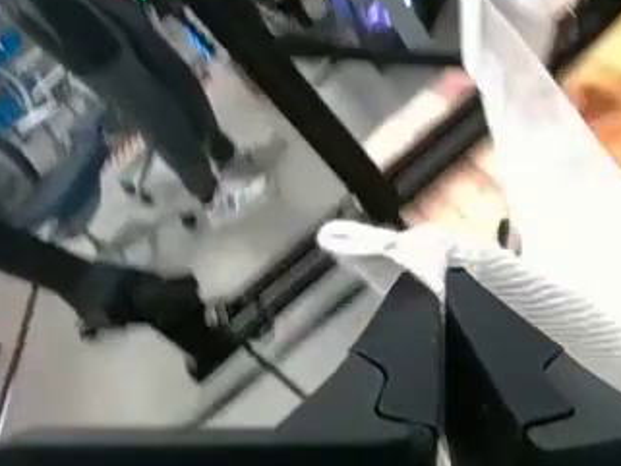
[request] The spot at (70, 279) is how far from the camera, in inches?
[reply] Roughly 26.0 in from the viewpoint.
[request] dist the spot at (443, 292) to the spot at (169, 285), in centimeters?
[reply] Just about 63.0 cm.
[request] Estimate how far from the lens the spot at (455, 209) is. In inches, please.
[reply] Looks like 24.5 in.
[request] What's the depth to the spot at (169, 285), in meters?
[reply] That's 0.697 m.
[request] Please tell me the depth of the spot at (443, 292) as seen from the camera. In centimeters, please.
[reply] That's 9.1 cm.
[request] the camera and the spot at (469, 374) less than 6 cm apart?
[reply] no
